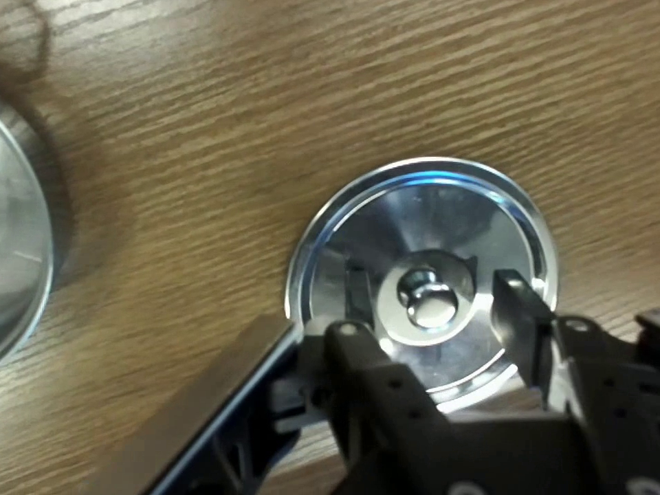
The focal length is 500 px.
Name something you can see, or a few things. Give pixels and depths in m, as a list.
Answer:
- round steel lid [429,213]: 0.171 m

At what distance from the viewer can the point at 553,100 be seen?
0.550 feet

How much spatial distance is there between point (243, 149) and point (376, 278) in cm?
6.3

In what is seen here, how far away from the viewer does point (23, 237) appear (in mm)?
163

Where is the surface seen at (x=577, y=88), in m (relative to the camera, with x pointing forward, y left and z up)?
(0.167, -0.084, 0.054)

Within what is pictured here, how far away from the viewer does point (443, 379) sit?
96mm

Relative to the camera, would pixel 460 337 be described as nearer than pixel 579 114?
Yes

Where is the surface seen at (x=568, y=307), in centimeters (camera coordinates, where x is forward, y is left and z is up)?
(19.2, -9.3, -2.3)

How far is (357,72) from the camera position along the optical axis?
6.35 inches

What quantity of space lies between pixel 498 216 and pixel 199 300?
109mm

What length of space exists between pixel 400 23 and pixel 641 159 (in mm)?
99

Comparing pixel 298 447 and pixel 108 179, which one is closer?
pixel 298 447

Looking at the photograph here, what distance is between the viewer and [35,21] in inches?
5.98

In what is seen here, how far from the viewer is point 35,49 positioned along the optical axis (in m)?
0.154

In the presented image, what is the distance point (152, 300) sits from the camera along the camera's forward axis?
0.180 metres

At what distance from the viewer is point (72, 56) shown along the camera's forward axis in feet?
0.508

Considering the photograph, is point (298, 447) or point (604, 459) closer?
point (604, 459)

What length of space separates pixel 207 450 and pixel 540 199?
0.143 meters
